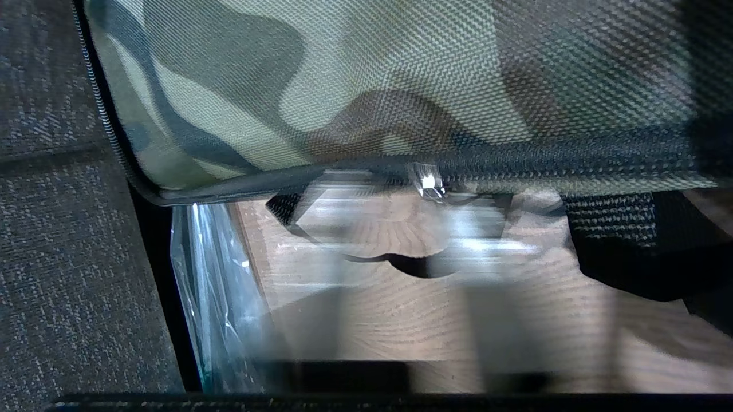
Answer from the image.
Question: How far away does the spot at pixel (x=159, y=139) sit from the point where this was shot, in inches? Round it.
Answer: 5 in.

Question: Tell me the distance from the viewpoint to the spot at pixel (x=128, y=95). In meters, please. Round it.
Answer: 0.18 m.

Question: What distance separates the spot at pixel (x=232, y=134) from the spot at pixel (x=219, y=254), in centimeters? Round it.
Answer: 43 cm.

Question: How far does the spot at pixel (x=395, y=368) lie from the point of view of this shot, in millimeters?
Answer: 365 mm.

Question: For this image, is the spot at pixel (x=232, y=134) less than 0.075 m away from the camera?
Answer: No.

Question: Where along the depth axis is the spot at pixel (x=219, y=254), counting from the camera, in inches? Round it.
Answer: 20 in.

